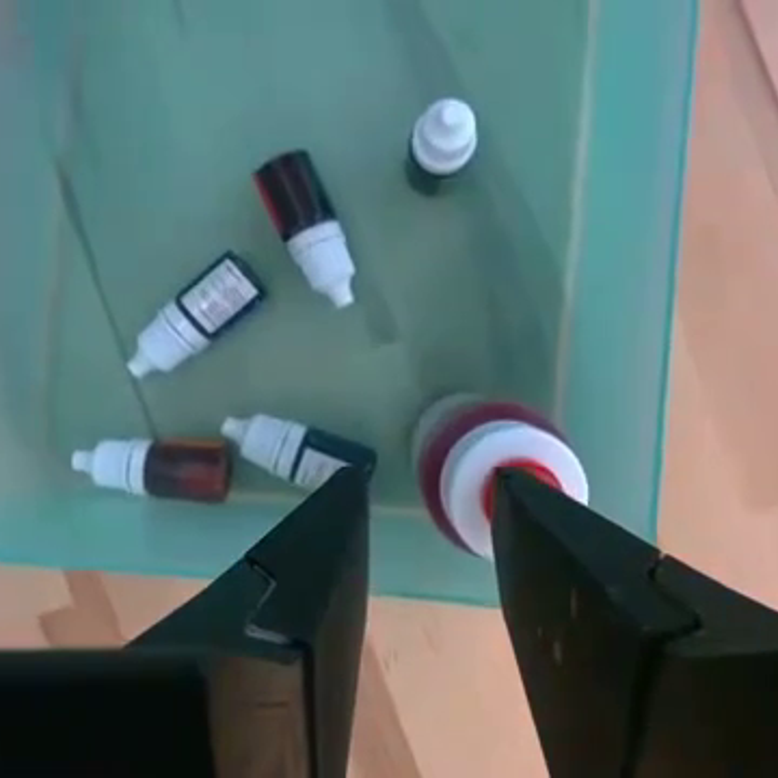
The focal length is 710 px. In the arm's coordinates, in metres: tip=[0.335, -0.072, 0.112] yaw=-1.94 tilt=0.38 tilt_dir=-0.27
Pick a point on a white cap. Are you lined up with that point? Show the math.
White cap: pixel (446, 128)
Going straight down, the gripper lands at: (425, 453)
Error right in the image ≈ 0.004 m
Error up in the image ≈ 0.092 m
Image right, in the arm's axes = (cos(yaw), sin(yaw)) = (cos(-1.94), sin(-1.94)) = (-0.361, -0.933)
Image up, in the arm's axes = (-sin(yaw), cos(yaw)) = (0.933, -0.361)
Move = error right × image right + error up × image up = 0.004 × (-0.361, -0.933) + 0.092 × (0.933, -0.361) = (0.084, -0.037) m
Goal = tip + move = (0.335, -0.072) + (0.084, -0.037) = (0.419, -0.109) m
Length of the move = √(0.084² + (-0.037)²) = 0.092 m
Lined up (within 0.02 m)? 0.092 ≥ 0.02, so no
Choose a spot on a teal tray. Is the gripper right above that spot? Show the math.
Teal tray: pixel (100, 117)
Going straight down, the gripper lands at: (425, 453)
Error right in the image ≈ -0.108 m
Error up in the image ≈ 0.109 m
Image right, in the arm's axes = (cos(yaw), sin(yaw)) = (cos(-1.94), sin(-1.94)) = (-0.361, -0.933)
Image up, in the arm's axes = (-sin(yaw), cos(yaw)) = (0.933, -0.361)
Move = error right × image right + error up × image up = -0.108 × (-0.361, -0.933) + 0.109 × (0.933, -0.361) = (0.141, 0.061) m
Goal = tip + move = (0.335, -0.072) + (0.141, 0.061) = (0.476, -0.011) m
Length of the move = √(0.141² + 0.061²) = 0.154 m
Lined up (within 0.02 m)? 0.154 ≥ 0.02, so no
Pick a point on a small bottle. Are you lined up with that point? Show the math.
Small bottle: pixel (223, 292)
Going straight down, the gripper lands at: (425, 453)
Error right in the image ≈ -0.062 m
Error up in the image ≈ 0.049 m
Image right, in the arm's axes = (cos(yaw), sin(yaw)) = (cos(-1.94), sin(-1.94)) = (-0.361, -0.933)
Image up, in the arm's axes = (-sin(yaw), cos(yaw)) = (0.933, -0.361)
Move = error right × image right + error up × image up = -0.062 × (-0.361, -0.933) + 0.049 × (0.933, -0.361) = (0.068, 0.040) m
Goal = tip + move = (0.335, -0.072) + (0.068, 0.040) = (0.403, -0.032) m
Length of the move = √(0.068² + 0.040²) = 0.079 m
Lined up (within 0.02 m)? 0.079 ≥ 0.02, so no
